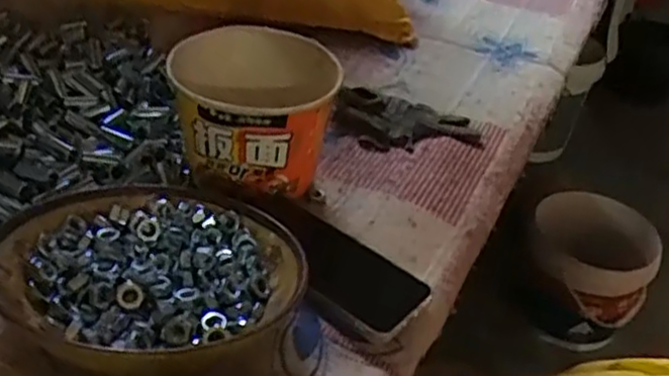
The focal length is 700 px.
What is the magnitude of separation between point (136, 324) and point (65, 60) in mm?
385

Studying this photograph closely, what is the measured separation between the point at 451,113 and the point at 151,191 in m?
0.38

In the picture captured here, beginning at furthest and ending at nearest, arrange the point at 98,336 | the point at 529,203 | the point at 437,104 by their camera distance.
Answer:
the point at 529,203 → the point at 437,104 → the point at 98,336

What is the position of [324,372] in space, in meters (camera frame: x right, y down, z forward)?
(-0.006, 0.122, 0.465)

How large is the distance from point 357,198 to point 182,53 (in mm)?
202

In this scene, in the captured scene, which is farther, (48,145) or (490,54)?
(490,54)

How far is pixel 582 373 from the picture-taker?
767mm

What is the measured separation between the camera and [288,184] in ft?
1.95

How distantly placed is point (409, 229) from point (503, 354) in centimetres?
65.8

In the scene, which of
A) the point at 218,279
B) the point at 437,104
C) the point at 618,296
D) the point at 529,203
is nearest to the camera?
the point at 218,279

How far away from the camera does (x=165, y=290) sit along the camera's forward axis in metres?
0.45

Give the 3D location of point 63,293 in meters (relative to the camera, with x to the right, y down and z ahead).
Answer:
(-0.170, 0.066, 0.440)

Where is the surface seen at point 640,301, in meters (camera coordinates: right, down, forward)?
(0.488, 0.182, 1.122)

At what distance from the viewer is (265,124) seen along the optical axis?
543 mm

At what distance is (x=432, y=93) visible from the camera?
822mm

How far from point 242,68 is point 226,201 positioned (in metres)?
0.18

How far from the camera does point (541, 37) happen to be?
3.302ft

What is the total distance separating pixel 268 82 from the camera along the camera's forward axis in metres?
0.66

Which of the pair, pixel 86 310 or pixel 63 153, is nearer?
pixel 86 310

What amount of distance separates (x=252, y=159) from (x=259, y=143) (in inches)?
0.64

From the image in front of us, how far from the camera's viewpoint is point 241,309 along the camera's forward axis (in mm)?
446

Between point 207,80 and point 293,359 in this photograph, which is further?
point 207,80

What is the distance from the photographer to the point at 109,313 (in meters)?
0.43
